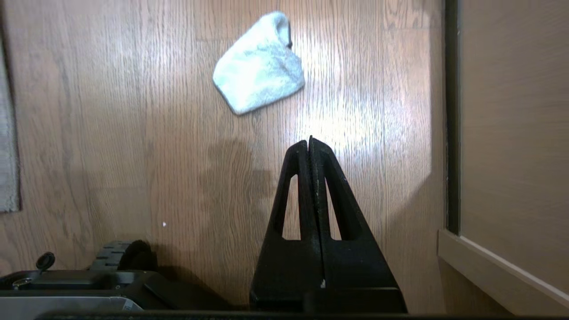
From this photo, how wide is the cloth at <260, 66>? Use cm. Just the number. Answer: 16.4
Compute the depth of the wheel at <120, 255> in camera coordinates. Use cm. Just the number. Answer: 50.0
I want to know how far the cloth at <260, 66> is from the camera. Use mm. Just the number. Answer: 531
